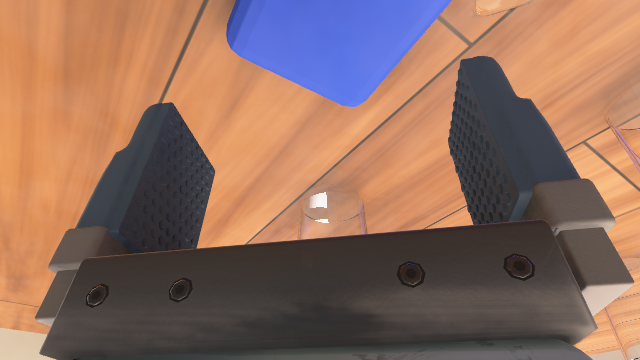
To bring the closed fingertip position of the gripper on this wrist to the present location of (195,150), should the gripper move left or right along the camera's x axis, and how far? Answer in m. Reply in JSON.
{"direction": "left", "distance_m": 0.047}

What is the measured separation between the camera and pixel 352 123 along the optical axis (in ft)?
0.858

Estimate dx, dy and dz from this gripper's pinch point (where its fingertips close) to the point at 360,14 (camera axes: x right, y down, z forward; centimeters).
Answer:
(2.0, -5.8, 3.8)

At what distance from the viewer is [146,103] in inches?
9.76

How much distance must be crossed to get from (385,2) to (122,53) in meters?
0.161

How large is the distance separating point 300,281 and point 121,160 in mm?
73

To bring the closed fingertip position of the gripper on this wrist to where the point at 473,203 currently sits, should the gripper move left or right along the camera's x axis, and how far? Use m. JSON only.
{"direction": "right", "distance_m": 0.049}

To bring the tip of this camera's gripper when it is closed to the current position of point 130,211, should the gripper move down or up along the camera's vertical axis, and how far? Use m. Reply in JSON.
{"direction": "down", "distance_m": 0.029}

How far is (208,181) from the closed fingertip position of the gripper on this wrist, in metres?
0.051

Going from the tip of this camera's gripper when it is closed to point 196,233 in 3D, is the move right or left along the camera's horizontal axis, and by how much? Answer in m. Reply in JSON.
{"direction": "left", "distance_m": 0.044}

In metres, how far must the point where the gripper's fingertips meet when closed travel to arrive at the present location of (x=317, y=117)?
0.130

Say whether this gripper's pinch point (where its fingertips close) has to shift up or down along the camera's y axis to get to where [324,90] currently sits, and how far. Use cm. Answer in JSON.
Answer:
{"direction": "up", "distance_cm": 3.1}

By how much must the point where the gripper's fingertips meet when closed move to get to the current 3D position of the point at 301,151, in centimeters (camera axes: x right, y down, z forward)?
(-1.4, -0.2, 15.6)

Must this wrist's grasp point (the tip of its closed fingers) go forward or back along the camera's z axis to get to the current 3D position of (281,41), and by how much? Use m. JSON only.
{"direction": "forward", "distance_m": 0.049}

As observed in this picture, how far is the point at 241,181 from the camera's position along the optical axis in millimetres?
316

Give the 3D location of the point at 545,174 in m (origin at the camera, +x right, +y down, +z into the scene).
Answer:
(0.049, -0.001, 0.077)

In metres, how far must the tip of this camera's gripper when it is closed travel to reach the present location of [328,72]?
0.074

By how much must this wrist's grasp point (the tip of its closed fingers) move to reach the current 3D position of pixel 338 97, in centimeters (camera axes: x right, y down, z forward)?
(1.1, -2.8, 7.7)

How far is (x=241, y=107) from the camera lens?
0.821ft

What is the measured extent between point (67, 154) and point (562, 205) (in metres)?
0.337
